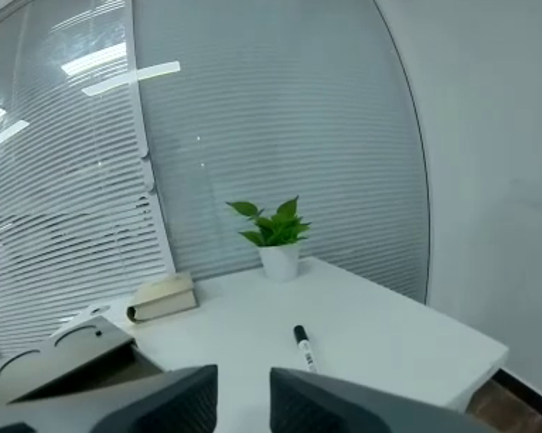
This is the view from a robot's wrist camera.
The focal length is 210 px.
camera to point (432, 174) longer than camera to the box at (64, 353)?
yep
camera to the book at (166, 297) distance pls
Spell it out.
forty centimetres
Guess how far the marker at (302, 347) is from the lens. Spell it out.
twenty-three centimetres
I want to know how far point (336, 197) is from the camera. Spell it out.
seventy-five centimetres
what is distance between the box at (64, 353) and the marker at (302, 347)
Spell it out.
thirty-four centimetres
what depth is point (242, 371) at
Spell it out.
twenty-one centimetres
